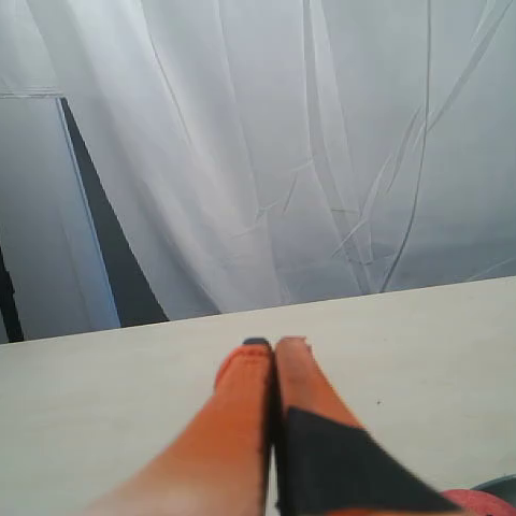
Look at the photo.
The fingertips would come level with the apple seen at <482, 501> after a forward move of 155 mm.
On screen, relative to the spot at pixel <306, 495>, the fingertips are higher.
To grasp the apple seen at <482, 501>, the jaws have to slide right.
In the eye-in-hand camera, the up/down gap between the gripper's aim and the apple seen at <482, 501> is 204 mm down.
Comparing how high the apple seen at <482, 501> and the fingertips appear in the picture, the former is lower.
